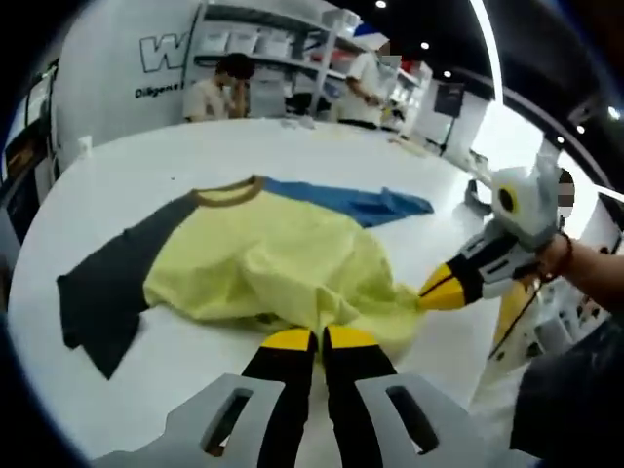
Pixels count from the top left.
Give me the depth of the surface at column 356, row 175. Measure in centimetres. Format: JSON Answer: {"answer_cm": 54.5}
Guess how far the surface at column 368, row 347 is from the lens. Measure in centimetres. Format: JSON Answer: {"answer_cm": 8.0}
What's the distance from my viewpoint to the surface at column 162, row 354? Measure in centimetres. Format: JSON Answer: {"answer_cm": 12.9}
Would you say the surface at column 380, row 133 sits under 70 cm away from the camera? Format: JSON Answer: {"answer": false}
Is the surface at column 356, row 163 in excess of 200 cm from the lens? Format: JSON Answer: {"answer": false}
